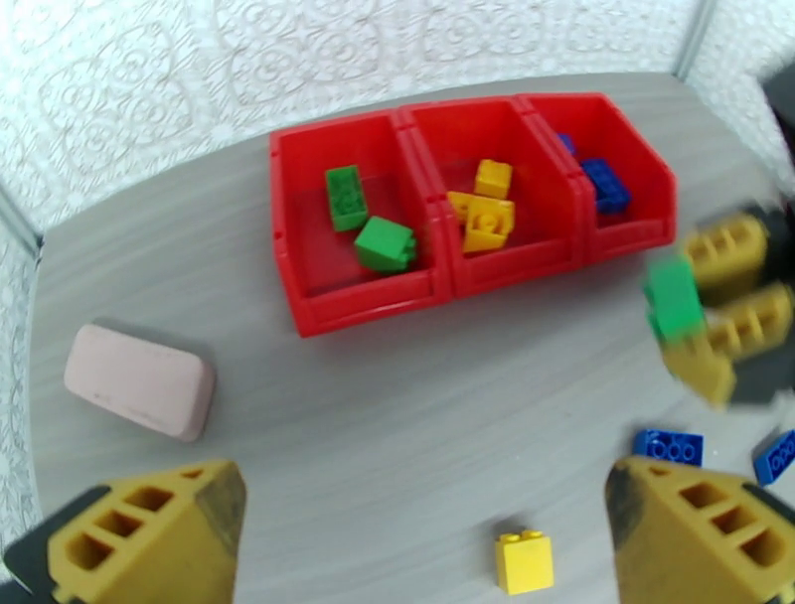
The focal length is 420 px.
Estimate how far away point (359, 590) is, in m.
0.230
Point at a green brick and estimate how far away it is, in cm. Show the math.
Pixel: (343, 183)
Edges: (329, 201), (363, 196)
Span in the image = sqrt((363 - 329)^2 + (201 - 196)^2) = 34 px
True span ≈ 3.1 cm
Depth = focal length * true span / span in the image = 420 * 3.1 / 34 = 38.3 cm
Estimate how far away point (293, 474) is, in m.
0.273
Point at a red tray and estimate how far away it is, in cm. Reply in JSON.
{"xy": [332, 294], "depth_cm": 29.8}
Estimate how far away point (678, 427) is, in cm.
29.0
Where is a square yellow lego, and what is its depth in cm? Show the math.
Pixel: (492, 181)
Edges: (476, 175), (510, 183)
Span in the image = sqrt((510 - 476)^2 + (183 - 175)^2) = 35 px
True span ≈ 3.4 cm
Depth = focal length * true span / span in the image = 420 * 3.4 / 35 = 40.8 cm
